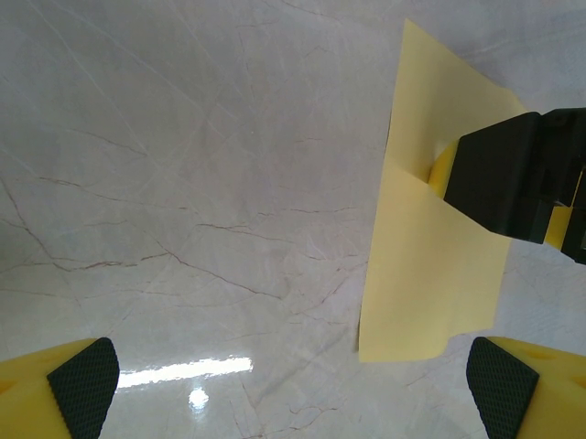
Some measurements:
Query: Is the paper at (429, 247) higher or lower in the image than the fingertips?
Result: higher
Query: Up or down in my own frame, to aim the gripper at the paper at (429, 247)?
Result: down
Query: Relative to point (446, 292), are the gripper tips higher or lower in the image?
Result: lower
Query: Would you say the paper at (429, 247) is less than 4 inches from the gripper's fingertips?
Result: nope
